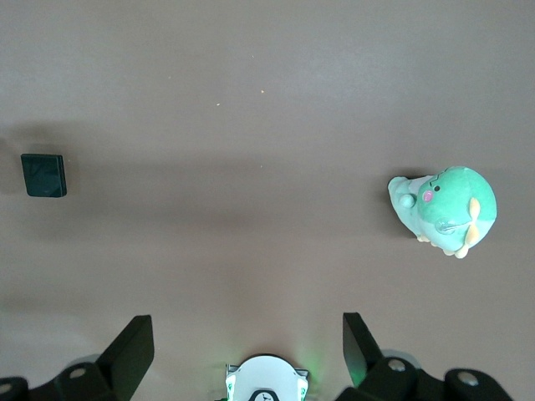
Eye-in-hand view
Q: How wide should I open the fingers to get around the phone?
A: A gripper closing on the phone needs an opening of about 79mm.
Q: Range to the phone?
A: Relative to the camera, the phone sits at a depth of 623mm.
